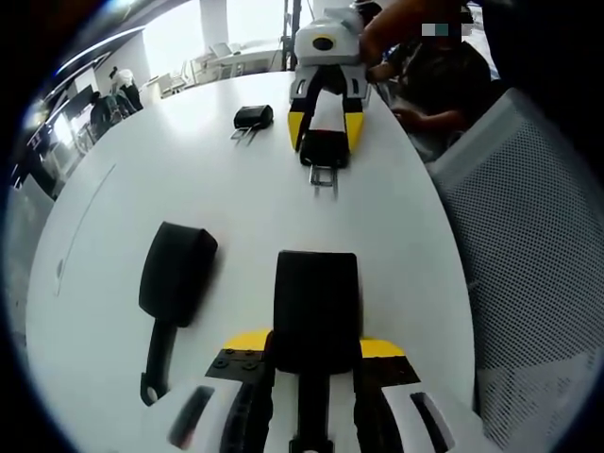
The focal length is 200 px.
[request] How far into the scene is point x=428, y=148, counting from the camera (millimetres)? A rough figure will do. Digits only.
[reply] 515
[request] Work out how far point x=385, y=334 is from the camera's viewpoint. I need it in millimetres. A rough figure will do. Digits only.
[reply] 118
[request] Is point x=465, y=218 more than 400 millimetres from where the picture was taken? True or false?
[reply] False
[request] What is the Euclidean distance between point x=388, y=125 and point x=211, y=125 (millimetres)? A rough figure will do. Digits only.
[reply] 275
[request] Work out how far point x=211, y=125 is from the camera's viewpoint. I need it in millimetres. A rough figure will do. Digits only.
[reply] 250
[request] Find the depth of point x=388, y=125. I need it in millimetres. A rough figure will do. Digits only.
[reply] 251
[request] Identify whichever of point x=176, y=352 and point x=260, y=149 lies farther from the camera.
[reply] point x=260, y=149
